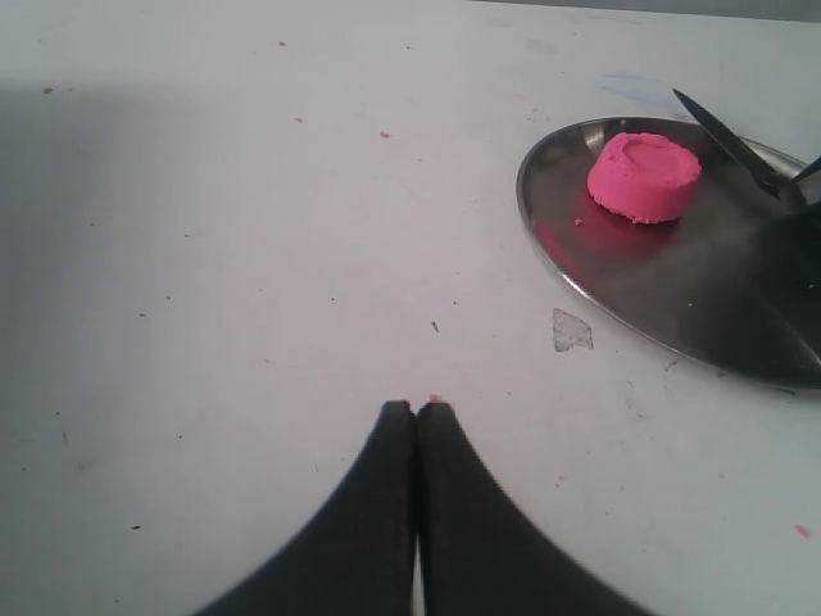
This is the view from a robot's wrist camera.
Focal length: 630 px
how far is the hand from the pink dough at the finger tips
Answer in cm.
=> 32.6
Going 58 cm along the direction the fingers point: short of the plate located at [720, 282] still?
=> no
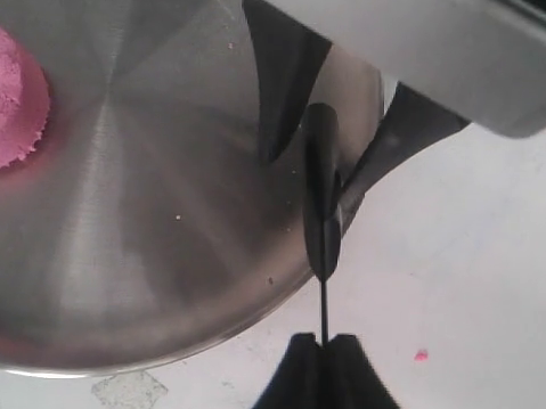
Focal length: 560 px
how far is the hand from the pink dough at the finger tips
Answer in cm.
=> 19.0
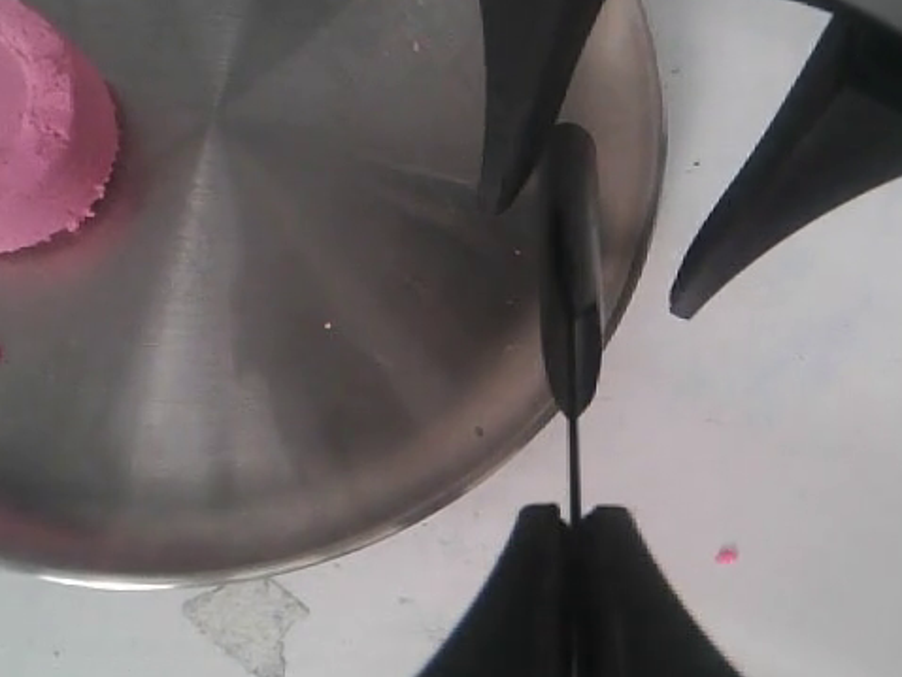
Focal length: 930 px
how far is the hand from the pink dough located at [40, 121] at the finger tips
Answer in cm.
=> 19.1
